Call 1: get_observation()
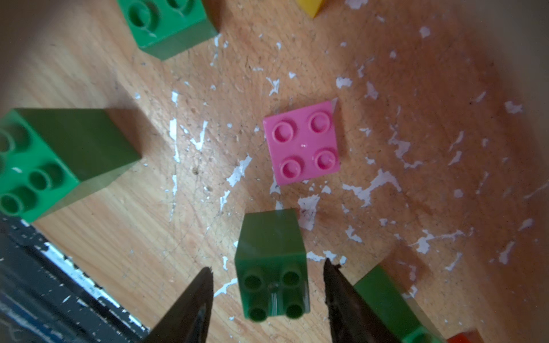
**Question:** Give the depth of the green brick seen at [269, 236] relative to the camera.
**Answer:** Roughly 0.093 metres from the viewpoint.

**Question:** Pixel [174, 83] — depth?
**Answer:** Somewhere near 0.100 metres.

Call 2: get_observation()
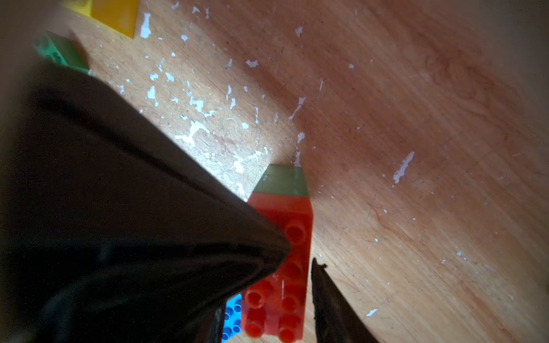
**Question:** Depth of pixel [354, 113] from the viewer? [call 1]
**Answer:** About 0.103 metres.

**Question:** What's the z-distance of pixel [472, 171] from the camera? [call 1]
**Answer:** It's roughly 0.111 metres from the lens.

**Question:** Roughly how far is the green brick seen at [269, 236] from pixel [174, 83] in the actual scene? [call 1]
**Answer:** Best guess: 0.087 metres.

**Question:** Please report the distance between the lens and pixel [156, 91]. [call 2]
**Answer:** I'd say 0.180 metres.

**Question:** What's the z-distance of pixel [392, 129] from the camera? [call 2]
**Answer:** Estimated at 0.159 metres.

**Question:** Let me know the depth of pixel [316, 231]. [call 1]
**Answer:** Pixel [316, 231] sits about 0.121 metres away.

